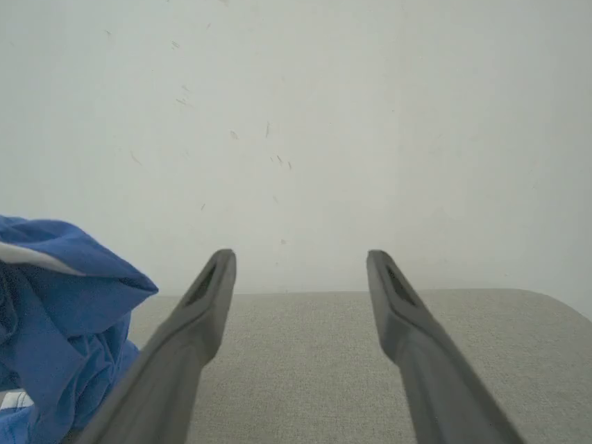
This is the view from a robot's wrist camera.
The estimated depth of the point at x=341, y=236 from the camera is 67.0cm.
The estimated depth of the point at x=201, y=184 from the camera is 66.6cm.
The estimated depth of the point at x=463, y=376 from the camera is 6.5cm.
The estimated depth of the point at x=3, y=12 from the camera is 60.2cm.
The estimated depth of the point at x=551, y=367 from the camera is 35.4cm.
